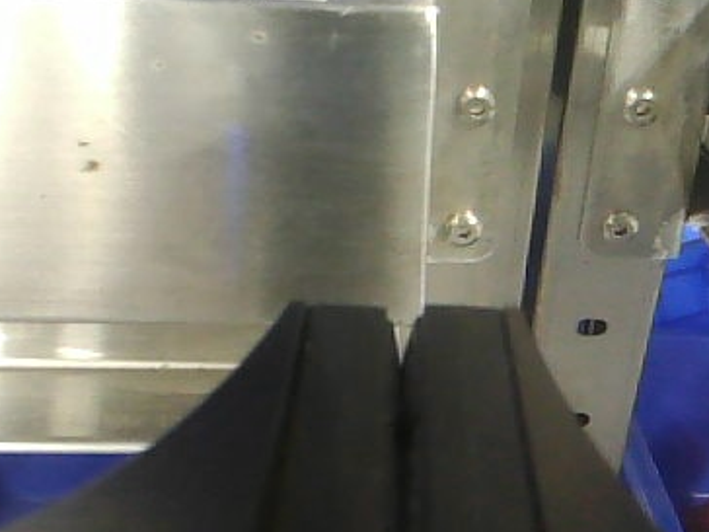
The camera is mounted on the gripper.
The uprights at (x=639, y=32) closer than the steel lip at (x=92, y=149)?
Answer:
no
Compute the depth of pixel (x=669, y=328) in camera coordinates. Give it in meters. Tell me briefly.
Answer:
The distance from the camera to pixel (x=669, y=328) is 0.974 m.
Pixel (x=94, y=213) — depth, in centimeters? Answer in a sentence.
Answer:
In this image, the depth of pixel (x=94, y=213) is roughly 19.3 cm.
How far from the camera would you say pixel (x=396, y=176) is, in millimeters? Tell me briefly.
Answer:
Pixel (x=396, y=176) lies at roughly 193 mm from the camera.
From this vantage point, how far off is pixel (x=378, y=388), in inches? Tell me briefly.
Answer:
Pixel (x=378, y=388) lies at roughly 3.9 in from the camera.
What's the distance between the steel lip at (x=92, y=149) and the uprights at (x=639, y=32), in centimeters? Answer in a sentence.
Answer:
The uprights at (x=639, y=32) lies at a distance from the steel lip at (x=92, y=149) of about 20.1 cm.
